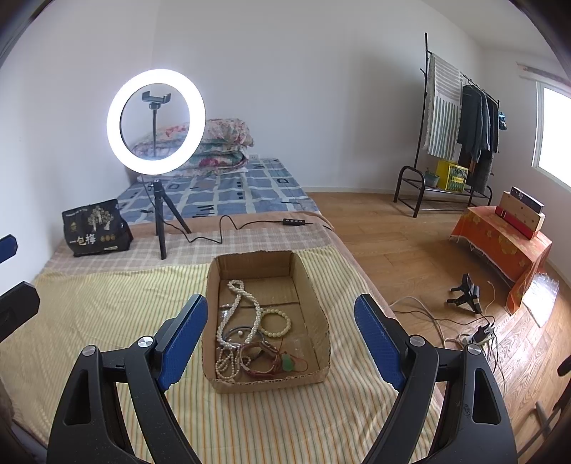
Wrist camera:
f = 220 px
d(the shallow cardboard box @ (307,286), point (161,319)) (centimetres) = 28
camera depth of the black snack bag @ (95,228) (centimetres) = 47
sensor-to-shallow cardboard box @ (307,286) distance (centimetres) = 38
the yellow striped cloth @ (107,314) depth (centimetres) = 33
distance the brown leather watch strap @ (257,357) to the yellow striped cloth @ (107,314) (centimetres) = 32
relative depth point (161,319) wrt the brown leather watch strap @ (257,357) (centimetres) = 5
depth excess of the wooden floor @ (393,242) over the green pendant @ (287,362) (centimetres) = 95
